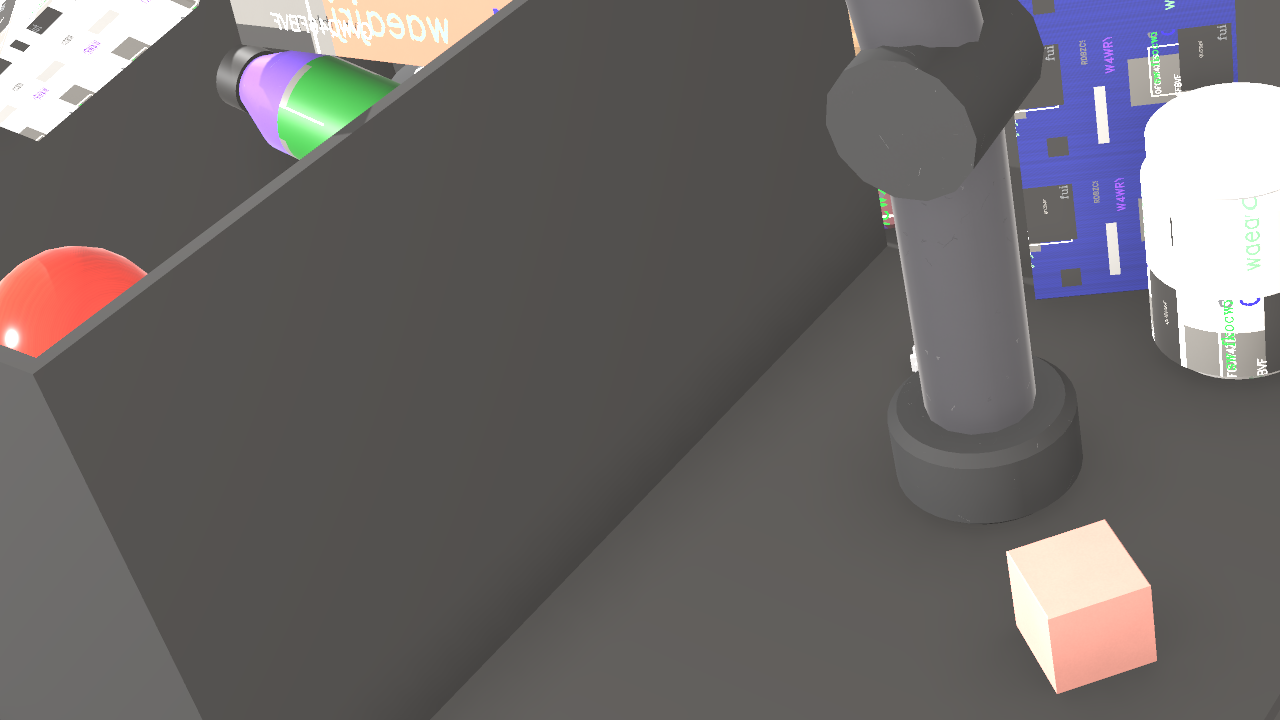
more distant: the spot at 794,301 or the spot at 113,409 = The spot at 794,301
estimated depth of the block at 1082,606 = 65.7 centimeters
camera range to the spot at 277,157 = 100.3 centimeters
